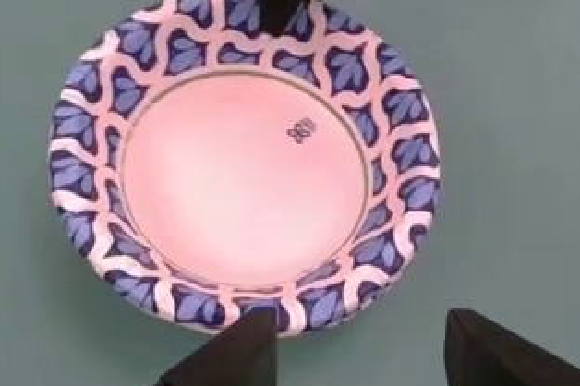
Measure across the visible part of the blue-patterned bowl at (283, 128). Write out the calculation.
Physical size ≈ 18.0 cm
Opposite edges: (49, 151), (439, 169)
Size in the image = √((439 − 49)² + (169 − 151)²) = 390 px
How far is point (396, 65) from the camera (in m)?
0.319
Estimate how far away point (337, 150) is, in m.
0.326
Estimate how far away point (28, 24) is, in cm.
36.8
